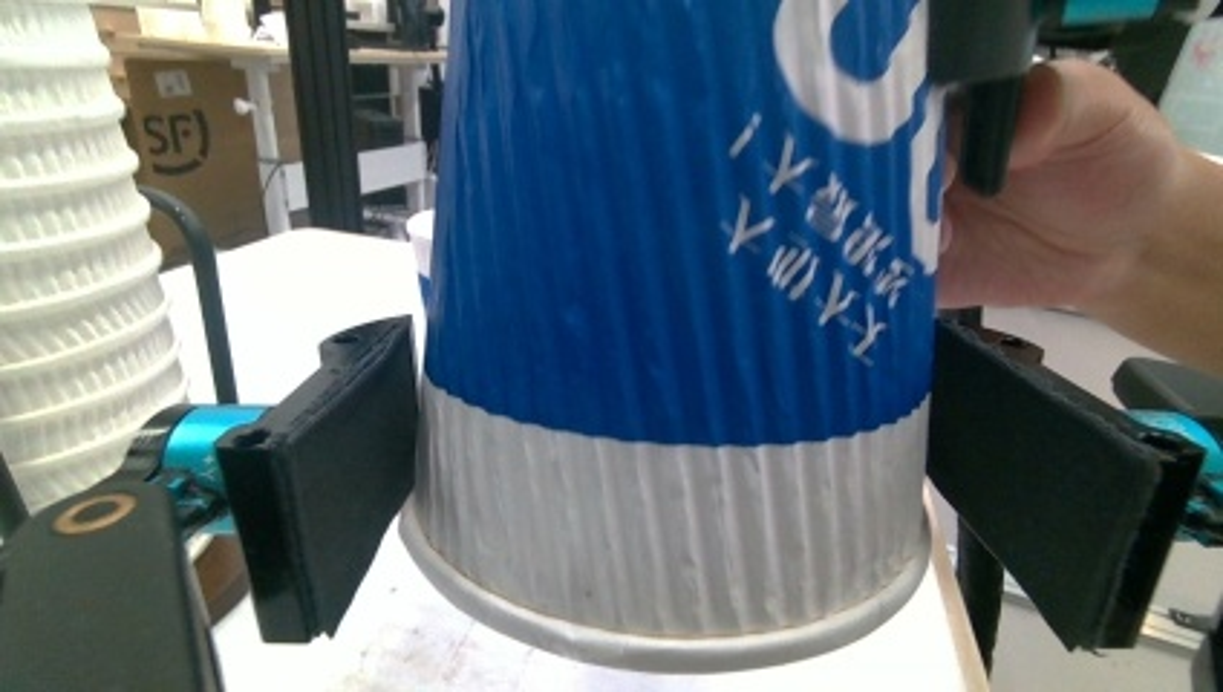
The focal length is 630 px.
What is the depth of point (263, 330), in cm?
40.4
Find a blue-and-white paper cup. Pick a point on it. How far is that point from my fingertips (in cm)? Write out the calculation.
Where the fingertips would meet: at (665, 386), depth ≈ 11.4 cm
Blue-and-white paper cup: at (664, 514), depth ≈ 6.7 cm
Forward = object depth − fingertip depth = 6.7 − 11.4 = -4.7 cm
Right of the fingertips ≈ -0.4 cm
Down from the fingertips ≈ 1.1 cm
Distance = √(forward² + right² + down²) = √((-4.7)² + (-0.4)² + 1.1²) = 4.8 cm
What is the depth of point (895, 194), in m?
0.066
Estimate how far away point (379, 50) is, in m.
2.679
